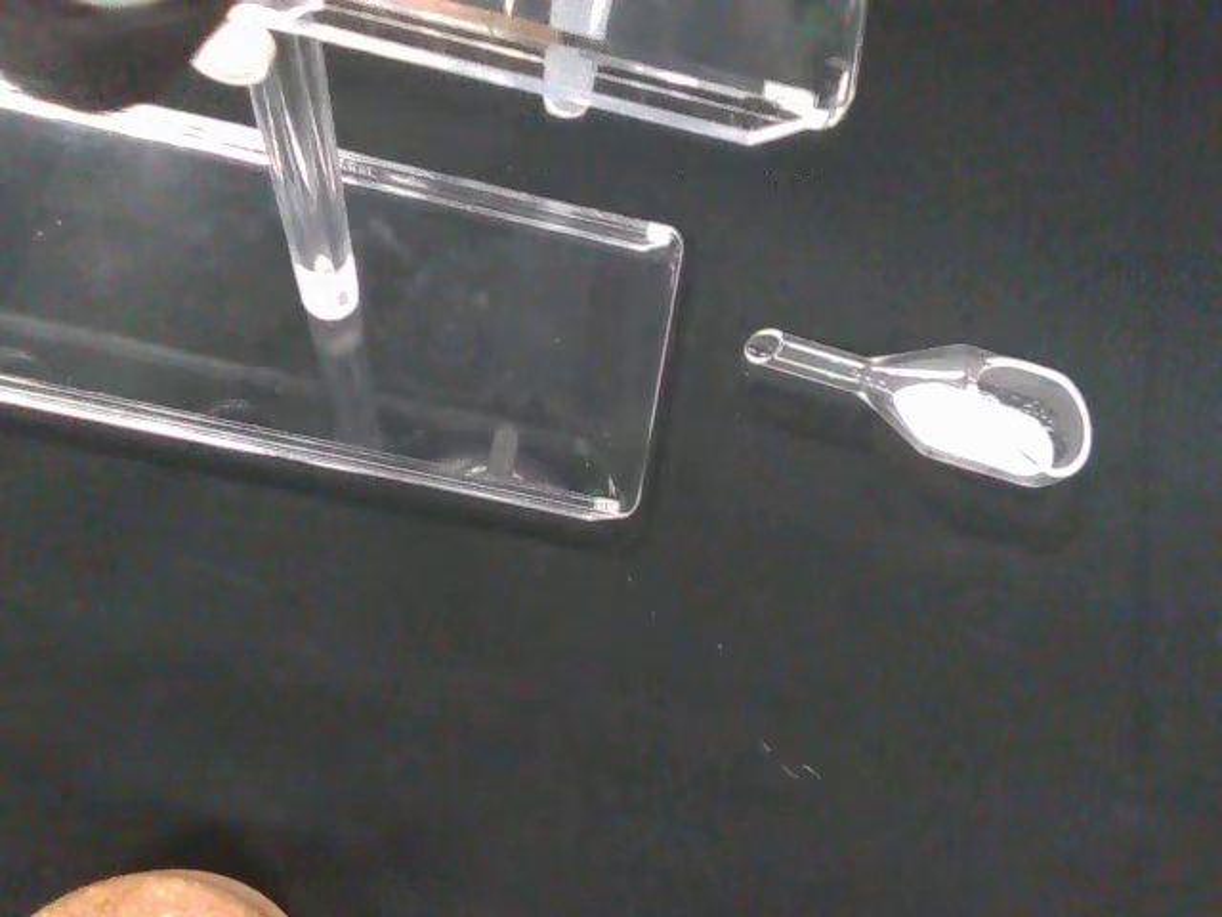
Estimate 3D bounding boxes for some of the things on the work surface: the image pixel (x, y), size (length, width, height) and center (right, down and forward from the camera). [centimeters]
1. clear plastic scoop: [1020, 423]; [10.3, 3.1, 2.5]; [9.2, -1.8, 34.9] cm

